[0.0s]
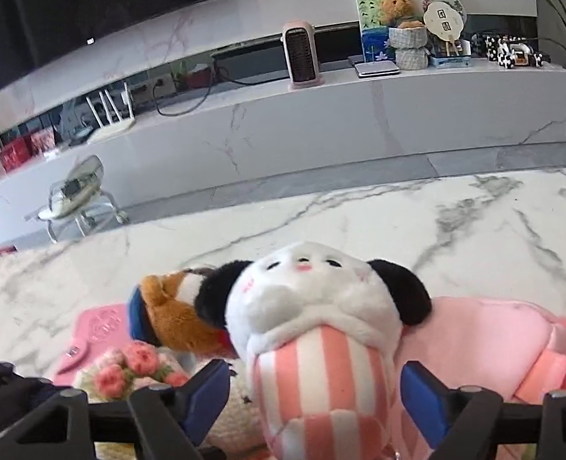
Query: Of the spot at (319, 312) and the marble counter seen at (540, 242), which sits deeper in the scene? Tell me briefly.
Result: The marble counter seen at (540, 242) sits farther back.
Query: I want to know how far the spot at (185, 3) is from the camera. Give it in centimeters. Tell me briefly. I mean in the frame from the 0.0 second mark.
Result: Estimated at 132.8 centimeters.
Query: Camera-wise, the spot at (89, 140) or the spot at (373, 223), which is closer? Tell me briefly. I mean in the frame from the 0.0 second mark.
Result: The spot at (373, 223) is nearer the lens.
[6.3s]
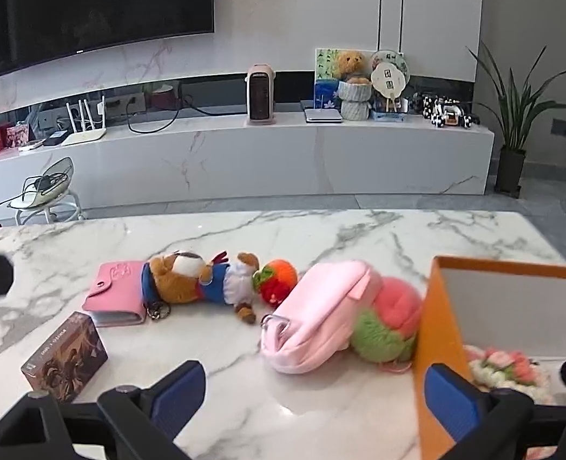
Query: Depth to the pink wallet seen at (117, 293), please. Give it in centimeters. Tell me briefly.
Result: Looks like 44.6 centimeters.
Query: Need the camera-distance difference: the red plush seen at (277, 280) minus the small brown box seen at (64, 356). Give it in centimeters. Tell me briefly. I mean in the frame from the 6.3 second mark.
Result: It's 12.0 centimeters farther away.
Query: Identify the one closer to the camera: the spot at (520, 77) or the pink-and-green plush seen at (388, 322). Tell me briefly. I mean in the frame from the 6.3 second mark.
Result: That's the pink-and-green plush seen at (388, 322).
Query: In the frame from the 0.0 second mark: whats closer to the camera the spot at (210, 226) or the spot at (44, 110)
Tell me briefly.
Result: The spot at (210, 226) sits closer.
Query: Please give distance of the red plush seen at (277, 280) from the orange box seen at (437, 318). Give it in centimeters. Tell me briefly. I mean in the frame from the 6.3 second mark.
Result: About 19.9 centimeters.
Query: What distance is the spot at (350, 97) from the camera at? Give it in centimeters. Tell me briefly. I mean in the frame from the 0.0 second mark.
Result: Close to 134.4 centimeters.
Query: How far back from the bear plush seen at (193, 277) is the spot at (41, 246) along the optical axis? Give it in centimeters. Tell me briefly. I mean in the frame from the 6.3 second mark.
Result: 18.0 centimeters, approximately.
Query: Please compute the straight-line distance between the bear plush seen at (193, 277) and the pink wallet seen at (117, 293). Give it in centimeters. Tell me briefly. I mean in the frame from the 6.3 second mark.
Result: My estimate is 10.4 centimeters.
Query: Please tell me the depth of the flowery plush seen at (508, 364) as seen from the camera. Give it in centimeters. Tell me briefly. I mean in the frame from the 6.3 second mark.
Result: Roughly 24.6 centimeters from the viewpoint.
